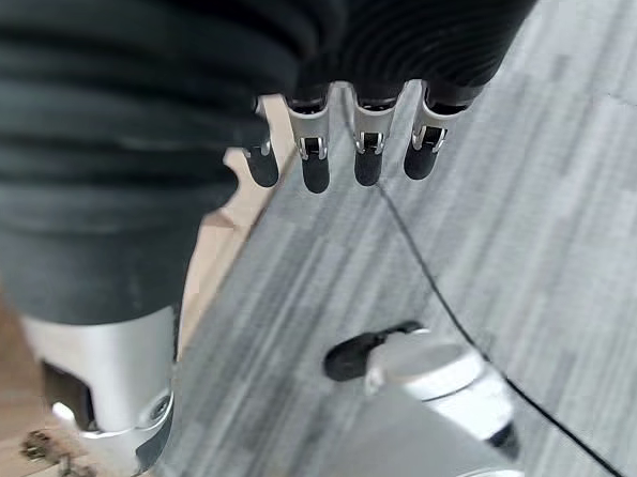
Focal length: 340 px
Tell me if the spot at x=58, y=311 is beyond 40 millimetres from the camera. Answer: Yes
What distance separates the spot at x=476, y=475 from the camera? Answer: About 21.3 centimetres
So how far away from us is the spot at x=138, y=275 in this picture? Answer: About 6.6 centimetres
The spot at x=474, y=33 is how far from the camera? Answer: About 7.9 centimetres
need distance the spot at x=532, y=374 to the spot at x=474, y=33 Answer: About 67.1 centimetres
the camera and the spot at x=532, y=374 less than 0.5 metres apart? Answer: No
